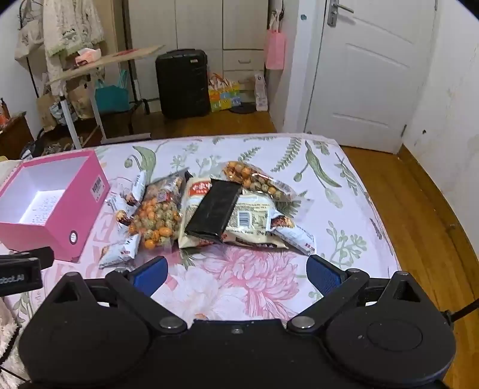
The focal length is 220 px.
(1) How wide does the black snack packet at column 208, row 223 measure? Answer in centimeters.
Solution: 5.4 centimeters
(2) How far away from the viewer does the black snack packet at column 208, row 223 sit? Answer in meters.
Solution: 0.320 meters
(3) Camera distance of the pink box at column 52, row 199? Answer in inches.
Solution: 17.3 inches
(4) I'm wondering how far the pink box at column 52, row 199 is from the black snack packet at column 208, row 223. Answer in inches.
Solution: 18.0 inches
